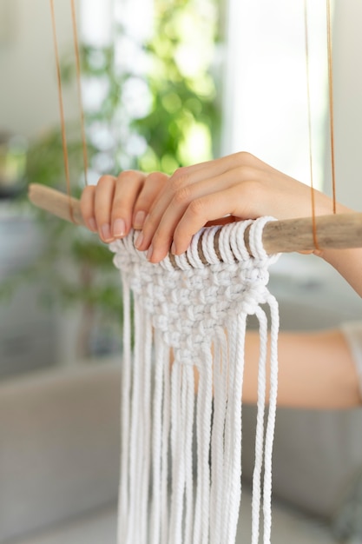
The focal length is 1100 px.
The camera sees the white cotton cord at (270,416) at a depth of 81 centimetres.
